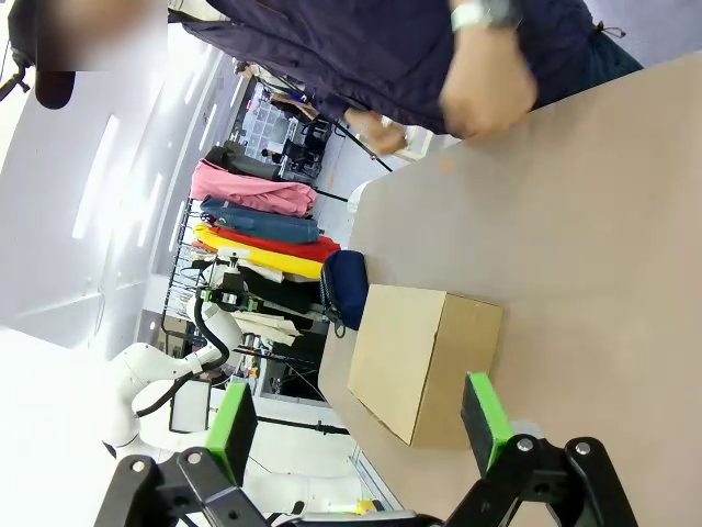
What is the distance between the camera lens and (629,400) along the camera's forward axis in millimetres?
259

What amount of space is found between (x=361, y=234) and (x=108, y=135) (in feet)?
10.29

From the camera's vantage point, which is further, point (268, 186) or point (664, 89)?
point (268, 186)

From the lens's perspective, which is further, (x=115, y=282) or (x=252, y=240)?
(x=115, y=282)

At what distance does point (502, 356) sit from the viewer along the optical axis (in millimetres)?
433

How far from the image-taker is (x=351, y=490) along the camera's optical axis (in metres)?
0.93

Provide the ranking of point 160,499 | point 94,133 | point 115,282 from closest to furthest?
point 160,499 → point 94,133 → point 115,282

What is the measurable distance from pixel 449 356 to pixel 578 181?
0.788ft

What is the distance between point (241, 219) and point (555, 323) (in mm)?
1824

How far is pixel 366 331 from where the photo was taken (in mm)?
630

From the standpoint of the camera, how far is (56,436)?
1.26 m

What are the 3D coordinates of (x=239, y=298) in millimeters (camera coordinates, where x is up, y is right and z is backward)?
(-60, -258, -891)

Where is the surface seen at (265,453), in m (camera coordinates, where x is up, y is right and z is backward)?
(-0.587, -0.277, -1.174)

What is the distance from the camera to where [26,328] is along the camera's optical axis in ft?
7.19

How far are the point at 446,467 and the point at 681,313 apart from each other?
1.158ft

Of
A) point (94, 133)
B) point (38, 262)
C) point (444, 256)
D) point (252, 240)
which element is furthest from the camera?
point (94, 133)

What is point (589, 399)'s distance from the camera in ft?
0.98

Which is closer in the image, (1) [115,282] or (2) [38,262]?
(2) [38,262]

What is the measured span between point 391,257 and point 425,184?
0.550 feet

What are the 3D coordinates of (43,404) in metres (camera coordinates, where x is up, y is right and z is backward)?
(-0.610, -1.421, -1.363)

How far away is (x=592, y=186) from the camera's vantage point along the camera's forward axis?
1.147 ft

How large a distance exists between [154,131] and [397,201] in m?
4.40

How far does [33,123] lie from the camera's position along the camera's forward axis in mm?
1804
